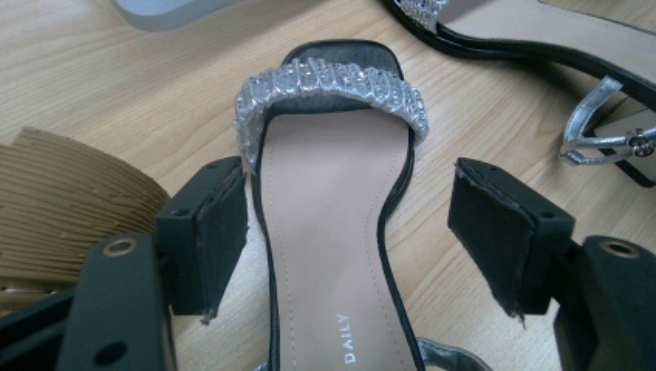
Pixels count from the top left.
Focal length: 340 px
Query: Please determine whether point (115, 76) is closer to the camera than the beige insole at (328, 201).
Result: no
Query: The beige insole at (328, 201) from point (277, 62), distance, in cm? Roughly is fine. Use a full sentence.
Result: The distance separating the beige insole at (328, 201) and point (277, 62) is roughly 11 centimeters.
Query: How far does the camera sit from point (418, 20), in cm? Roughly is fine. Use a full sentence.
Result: The range from the camera to point (418, 20) is 22 centimeters.
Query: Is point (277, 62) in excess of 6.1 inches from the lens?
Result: yes
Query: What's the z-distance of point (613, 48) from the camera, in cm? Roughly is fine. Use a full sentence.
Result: From the viewpoint of this photo, point (613, 48) is 19 centimeters away.
